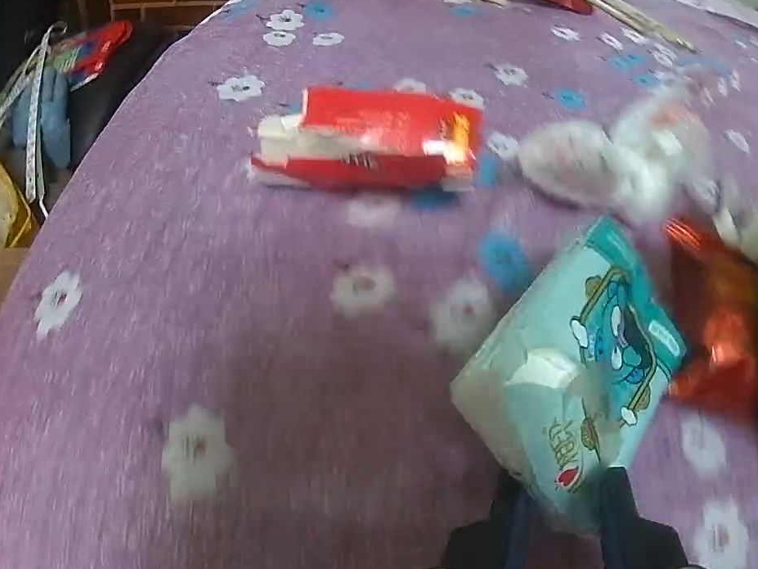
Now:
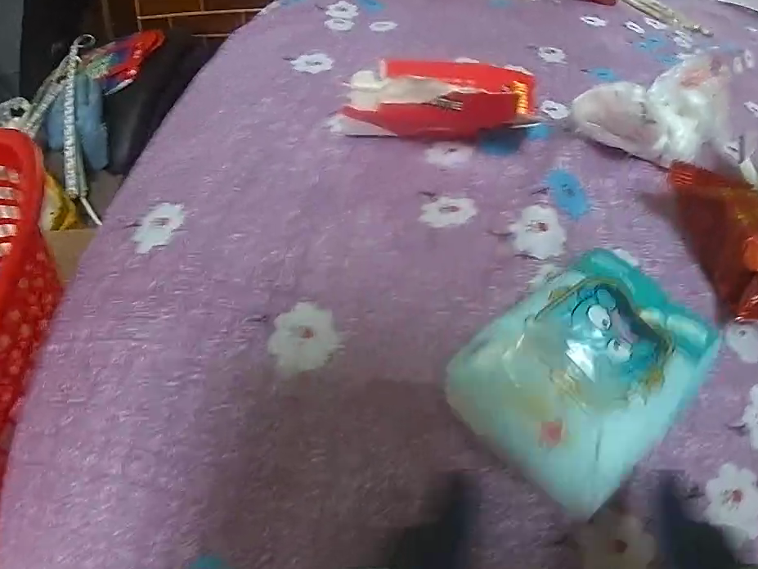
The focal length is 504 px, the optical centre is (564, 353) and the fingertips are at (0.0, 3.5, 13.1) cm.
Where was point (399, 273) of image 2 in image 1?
[300, 373]
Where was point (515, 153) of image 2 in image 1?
[451, 207]
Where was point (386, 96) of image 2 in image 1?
[294, 149]
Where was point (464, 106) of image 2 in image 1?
[380, 166]
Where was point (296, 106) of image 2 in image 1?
[214, 145]
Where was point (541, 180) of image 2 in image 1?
[476, 245]
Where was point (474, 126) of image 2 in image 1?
[400, 178]
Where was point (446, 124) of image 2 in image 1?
[369, 175]
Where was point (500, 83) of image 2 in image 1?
[439, 120]
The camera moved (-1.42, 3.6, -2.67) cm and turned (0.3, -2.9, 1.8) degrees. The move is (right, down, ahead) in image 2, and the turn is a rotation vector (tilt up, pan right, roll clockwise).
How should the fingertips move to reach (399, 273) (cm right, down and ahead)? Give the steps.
Same point in image 1: (300, 373)
Lens distortion: noticeable, but triangulation still works here
With the camera's turn undone = (300, 373) rotated by (-0.3, 2.9, -1.8) degrees = (332, 383)
Parallax in y = 383 - 273 = 110 px
Pixels from centre = 383 - 353 = 30 px
Depth = (focal length · move down - pixels from centre · move ahead) / parallax = (504 · 3.6 - 30 · (-2.67)) / 110 = (1814.4 - (-80.1)) / 110 = 1894.5 / 110 = 17.2 cm
Right of the camera ≈ -5.9 cm
Down from the camera ≈ -2.8 cm
From the fingertips = (right, down, depth) - fingertips = (-5.9, -2.8, 17.2) - (0.0, 3.5, 13.1) = (-5.9, -6.3, 4.1) cm
Between the fingers? no
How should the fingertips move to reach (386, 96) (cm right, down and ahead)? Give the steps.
Same point in image 1: (294, 149)
Lens distortion: too large to triangulate
Depth ≈ 17.7 cm
Right of the camera ≈ -7.3 cm
Down from the camera ≈ -10.5 cm
From the fingertips = (right, down, depth) - fingertips = (-7.3, -10.5, 17.7) - (0.0, 3.5, 13.1) = (-7.3, -14.0, 4.6) cm
Between the fingers? no
